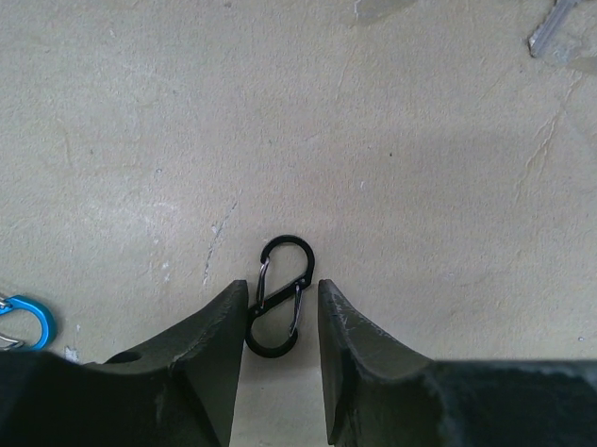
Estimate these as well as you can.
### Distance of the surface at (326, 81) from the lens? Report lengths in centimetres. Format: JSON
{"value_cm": 15.2}

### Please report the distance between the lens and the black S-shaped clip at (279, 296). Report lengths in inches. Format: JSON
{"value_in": 6.0}

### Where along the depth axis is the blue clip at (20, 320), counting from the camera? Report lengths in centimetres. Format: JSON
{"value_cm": 14.6}

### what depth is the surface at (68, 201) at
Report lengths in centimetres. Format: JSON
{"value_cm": 14.6}

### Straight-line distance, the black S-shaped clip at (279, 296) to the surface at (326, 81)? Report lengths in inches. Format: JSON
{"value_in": 3.6}

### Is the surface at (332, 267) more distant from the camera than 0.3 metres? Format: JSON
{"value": false}

